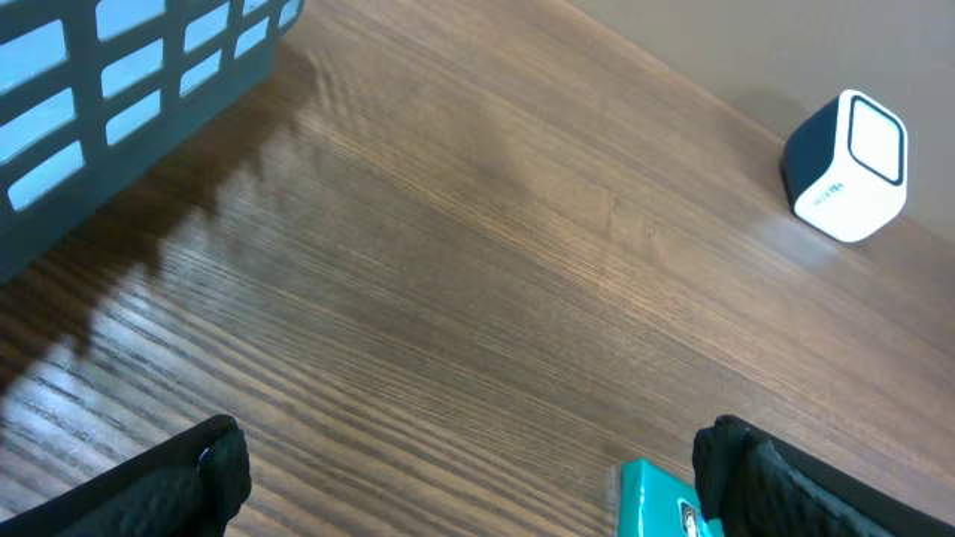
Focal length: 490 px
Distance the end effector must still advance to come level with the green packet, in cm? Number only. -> 7.3
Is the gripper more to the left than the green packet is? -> Yes.
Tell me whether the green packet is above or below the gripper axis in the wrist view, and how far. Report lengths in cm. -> down by 11.7
